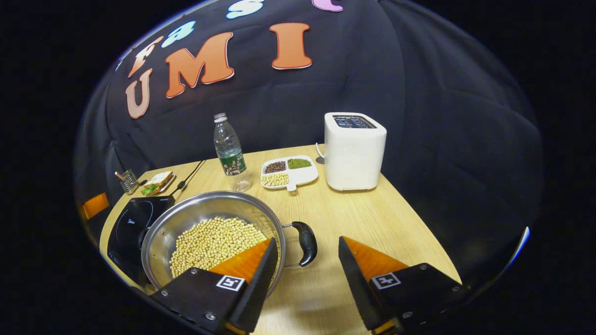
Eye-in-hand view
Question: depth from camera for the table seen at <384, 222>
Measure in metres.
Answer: 0.253 metres

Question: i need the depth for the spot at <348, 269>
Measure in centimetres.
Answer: 9.9 centimetres

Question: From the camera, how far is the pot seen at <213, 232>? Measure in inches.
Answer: 10.3 inches

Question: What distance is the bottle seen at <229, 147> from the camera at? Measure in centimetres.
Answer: 32.9 centimetres

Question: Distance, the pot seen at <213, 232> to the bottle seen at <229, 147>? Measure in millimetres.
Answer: 208 millimetres

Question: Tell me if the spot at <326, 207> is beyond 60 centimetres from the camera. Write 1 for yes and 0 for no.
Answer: 0

